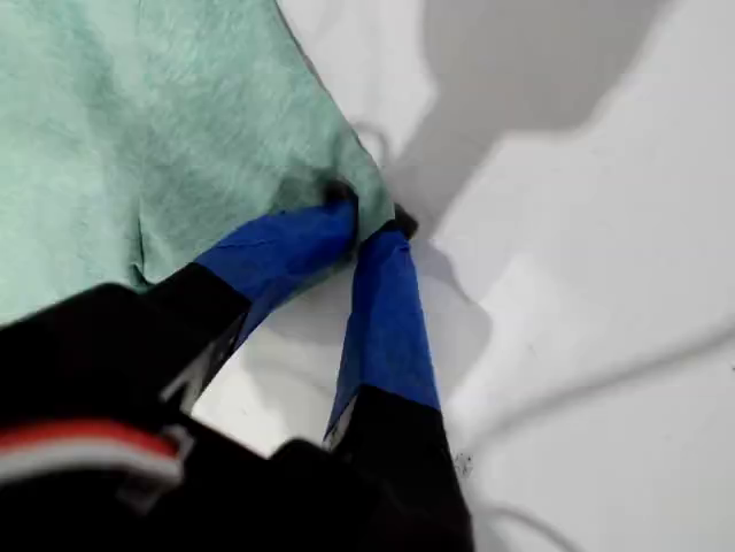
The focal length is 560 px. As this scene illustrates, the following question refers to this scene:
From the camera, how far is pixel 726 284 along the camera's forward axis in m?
0.141

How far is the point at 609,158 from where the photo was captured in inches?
5.66

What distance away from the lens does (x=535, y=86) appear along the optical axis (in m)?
0.145

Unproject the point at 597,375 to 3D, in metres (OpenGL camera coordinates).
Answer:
(0.067, -0.028, -0.162)

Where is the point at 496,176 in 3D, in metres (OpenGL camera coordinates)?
(0.037, 0.028, -0.157)

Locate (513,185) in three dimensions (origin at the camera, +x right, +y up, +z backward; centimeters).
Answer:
(4.1, 2.5, -15.6)

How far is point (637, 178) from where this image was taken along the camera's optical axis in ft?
0.467

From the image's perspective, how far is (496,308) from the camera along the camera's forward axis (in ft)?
0.554

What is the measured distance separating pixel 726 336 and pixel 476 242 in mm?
68

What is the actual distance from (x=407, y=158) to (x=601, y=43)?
5.7cm

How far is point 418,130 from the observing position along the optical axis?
16.2 cm

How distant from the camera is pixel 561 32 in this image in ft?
0.456

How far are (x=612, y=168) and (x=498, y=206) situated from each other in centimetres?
3.0

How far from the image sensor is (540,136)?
0.488 ft

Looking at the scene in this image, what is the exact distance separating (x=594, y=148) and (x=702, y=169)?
0.025 meters

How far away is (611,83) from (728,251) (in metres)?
0.050

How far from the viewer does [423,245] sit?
172 mm
